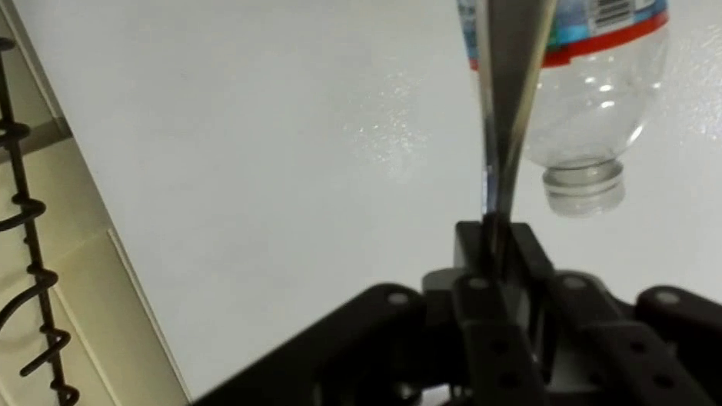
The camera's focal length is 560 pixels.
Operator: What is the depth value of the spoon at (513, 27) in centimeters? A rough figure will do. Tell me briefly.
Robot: Maybe 13 centimetres.
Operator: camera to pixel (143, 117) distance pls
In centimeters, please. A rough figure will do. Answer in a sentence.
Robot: It's 47 centimetres away.
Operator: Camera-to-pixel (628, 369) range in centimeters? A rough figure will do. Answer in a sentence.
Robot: It's roughly 9 centimetres from the lens.
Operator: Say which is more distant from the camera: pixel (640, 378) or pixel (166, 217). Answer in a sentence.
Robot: My answer is pixel (166, 217).
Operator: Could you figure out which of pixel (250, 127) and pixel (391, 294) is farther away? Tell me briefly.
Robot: Pixel (250, 127).
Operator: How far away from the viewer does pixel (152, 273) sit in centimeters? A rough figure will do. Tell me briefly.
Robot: About 56 centimetres from the camera.
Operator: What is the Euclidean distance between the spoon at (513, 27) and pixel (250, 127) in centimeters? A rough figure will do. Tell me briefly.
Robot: Around 34 centimetres, point to point.
